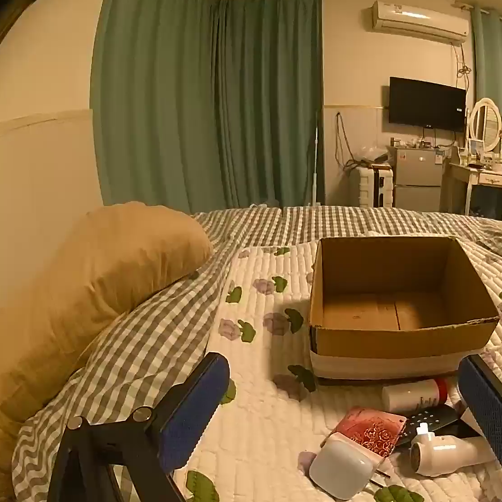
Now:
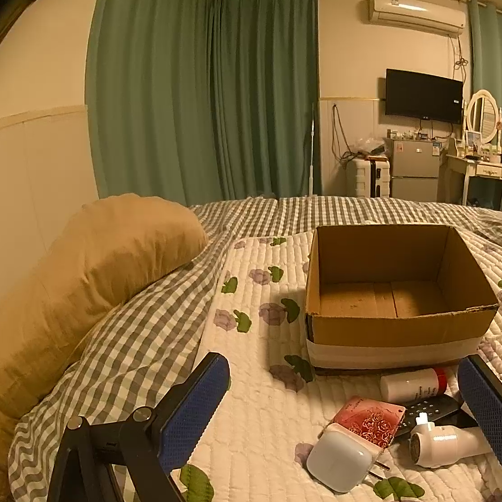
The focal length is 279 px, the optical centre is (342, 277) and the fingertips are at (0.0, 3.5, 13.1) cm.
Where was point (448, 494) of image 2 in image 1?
out of view
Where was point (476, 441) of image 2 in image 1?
[475, 451]
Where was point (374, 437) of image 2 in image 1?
[375, 446]
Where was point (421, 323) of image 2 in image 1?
[422, 335]
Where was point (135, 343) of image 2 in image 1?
[140, 352]
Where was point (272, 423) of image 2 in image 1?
[276, 432]
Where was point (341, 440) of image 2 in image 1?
[343, 449]
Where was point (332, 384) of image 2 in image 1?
[334, 394]
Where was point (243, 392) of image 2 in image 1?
[247, 402]
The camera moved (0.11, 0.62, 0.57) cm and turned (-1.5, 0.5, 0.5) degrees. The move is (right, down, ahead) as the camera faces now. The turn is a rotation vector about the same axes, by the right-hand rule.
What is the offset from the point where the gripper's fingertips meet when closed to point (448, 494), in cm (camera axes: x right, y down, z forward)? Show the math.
In image 1: out of view, so can't triangulate
Depth ~ 18.9 cm
Right of the camera ~ 9.9 cm
Down from the camera ~ 20.5 cm
Offset = (right, down, depth) - fingertips = (9.9, 20.5, 18.9) - (0.0, 3.5, 13.1) = (9.9, 17.0, 5.8) cm
Between the fingers? no
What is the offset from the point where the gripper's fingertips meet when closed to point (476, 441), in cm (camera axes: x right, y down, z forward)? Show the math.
In image 1: (475, 451)
Lens distortion: too large to triangulate
Depth ~ 22.2 cm
Right of the camera ~ 13.6 cm
Down from the camera ~ 16.7 cm
Offset = (right, down, depth) - fingertips = (13.6, 16.7, 22.2) - (0.0, 3.5, 13.1) = (13.6, 13.2, 9.1) cm
Between the fingers? no
